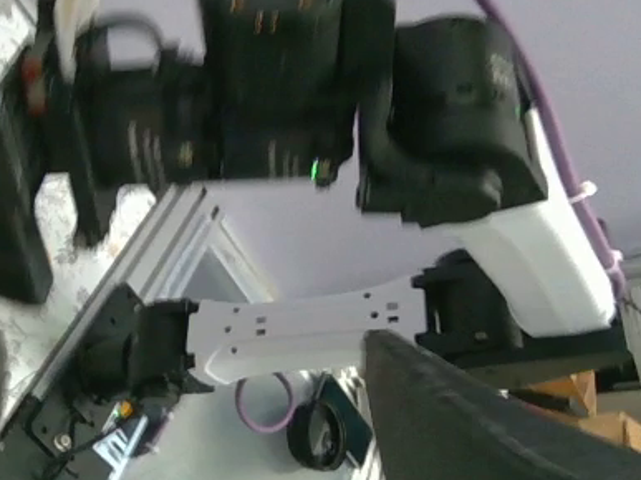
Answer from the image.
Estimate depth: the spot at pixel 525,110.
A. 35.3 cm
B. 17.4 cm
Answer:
A.
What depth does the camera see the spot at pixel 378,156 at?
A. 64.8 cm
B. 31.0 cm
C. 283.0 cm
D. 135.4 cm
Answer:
B.
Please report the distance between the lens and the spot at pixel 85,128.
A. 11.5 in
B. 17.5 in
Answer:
A.
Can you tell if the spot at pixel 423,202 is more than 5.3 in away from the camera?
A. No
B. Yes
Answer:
B.
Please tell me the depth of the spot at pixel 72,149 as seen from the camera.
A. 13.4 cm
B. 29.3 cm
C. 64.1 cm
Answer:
B.
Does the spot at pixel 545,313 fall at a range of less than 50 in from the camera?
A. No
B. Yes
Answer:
B.
